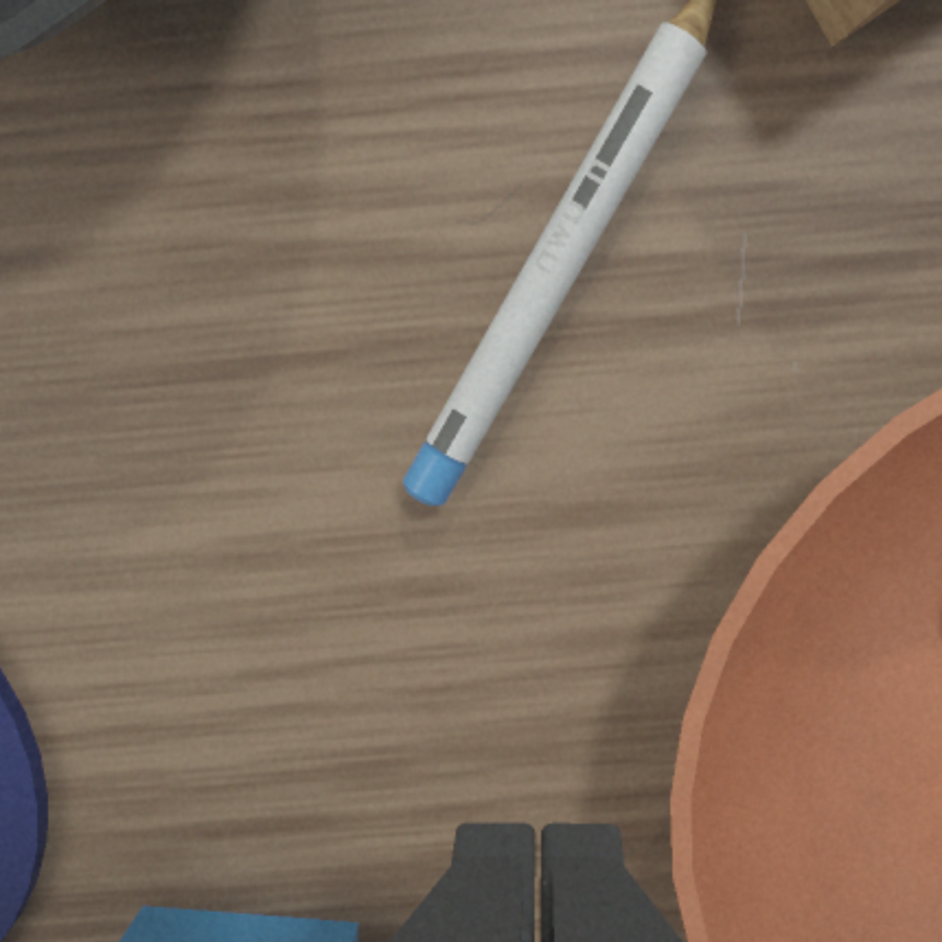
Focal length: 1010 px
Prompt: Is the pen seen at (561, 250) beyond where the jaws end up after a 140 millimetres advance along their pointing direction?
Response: No

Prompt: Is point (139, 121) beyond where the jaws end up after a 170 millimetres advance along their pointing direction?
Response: No

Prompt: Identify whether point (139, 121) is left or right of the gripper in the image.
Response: Left

